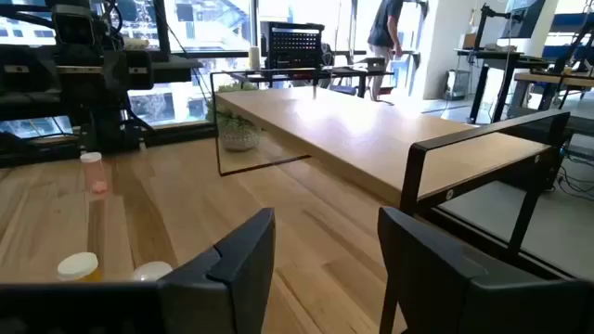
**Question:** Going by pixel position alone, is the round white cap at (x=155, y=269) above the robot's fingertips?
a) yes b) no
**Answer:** b

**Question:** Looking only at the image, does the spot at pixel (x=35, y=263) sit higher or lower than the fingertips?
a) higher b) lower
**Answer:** b

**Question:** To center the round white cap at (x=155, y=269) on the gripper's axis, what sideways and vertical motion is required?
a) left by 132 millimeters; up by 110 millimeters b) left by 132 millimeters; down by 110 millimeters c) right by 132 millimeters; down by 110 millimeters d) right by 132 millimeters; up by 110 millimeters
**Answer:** b

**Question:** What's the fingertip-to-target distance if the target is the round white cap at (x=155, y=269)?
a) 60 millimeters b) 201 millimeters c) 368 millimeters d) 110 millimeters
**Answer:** b

